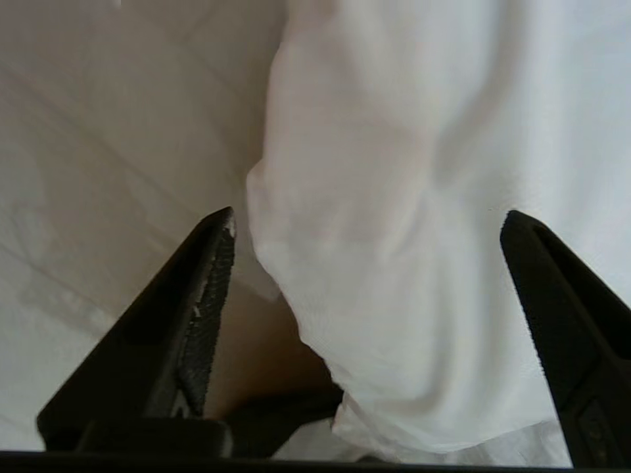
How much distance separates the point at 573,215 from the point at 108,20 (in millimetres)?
658

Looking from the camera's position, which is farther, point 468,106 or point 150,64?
point 150,64

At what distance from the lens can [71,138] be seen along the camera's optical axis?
0.618m

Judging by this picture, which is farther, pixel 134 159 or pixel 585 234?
pixel 134 159

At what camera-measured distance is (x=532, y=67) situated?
210 millimetres

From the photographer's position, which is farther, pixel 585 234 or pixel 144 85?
pixel 144 85

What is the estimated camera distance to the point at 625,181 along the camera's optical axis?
23.8cm

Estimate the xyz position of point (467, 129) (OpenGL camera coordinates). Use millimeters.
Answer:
(81, 57, -223)

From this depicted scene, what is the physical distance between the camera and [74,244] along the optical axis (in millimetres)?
628

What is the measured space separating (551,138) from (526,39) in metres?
0.053

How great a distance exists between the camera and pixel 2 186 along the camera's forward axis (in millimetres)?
595

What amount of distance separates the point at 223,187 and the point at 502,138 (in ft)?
1.745

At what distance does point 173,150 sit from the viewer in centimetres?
66.6

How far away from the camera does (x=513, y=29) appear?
0.671ft

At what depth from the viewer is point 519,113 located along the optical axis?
0.217m

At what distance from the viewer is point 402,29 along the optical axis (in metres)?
0.221

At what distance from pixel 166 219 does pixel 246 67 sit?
0.273 meters

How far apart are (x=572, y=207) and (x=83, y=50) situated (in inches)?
25.78

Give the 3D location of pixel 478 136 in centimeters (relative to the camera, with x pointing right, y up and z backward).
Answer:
(8.8, 5.3, -22.5)

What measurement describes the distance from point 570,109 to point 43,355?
70.5 cm

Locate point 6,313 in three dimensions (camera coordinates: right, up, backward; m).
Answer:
(-0.429, -0.107, -0.605)
